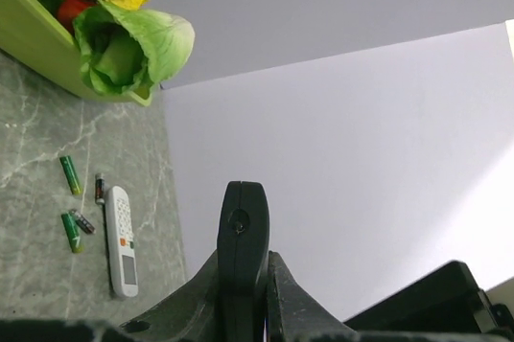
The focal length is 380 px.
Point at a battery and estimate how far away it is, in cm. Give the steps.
Location: (71, 229)
Endpoints: (66, 212), (78, 252)
Apparent size = sqrt((78 - 66)**2 + (252 - 212)**2) = 42 px
Physical size ~ 4.3 cm
Depth = focal length * physical size / apparent size = 380 * 4.3 / 42 = 38.9 cm
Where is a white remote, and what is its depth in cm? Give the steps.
Location: (120, 239)
Endpoints: (115, 186), (126, 297)
Apparent size = sqrt((126 - 115)**2 + (297 - 186)**2) = 112 px
Physical size ~ 14.3 cm
Depth = focal length * physical size / apparent size = 380 * 14.3 / 112 = 48.5 cm
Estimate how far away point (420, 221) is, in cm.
85.2
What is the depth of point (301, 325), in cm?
7.8
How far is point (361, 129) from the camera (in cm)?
90.2
